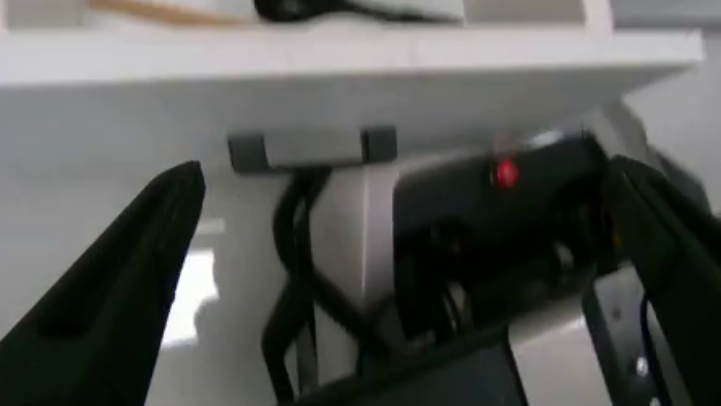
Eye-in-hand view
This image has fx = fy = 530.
[INFO] lens-to-point at (574, 5) distance: 29.5cm.
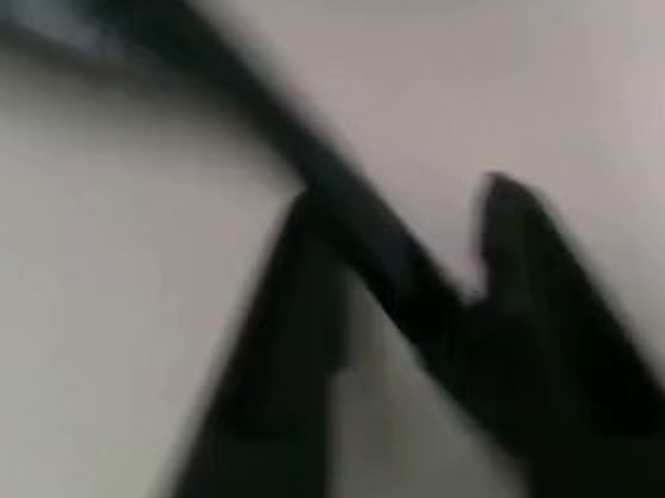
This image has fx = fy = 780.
[INFO] lens-to-point at (520, 29) distance: 11.8cm.
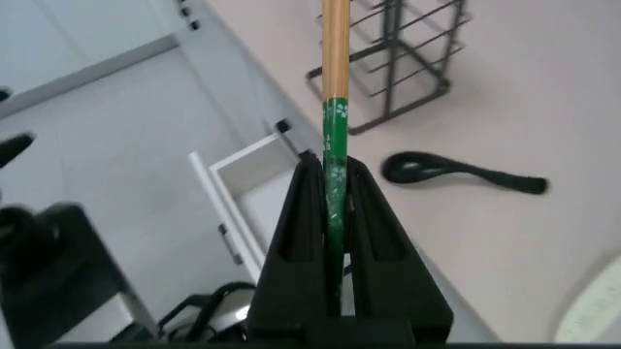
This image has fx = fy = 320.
[INFO] lens-to-point at (369, 95) distance: 39.5cm.
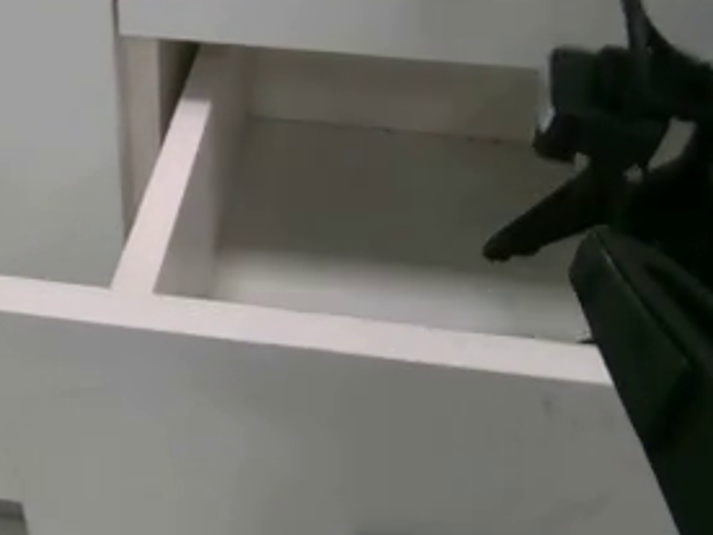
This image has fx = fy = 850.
[INFO] lens-to-point at (468, 277) distance: 57.9cm.
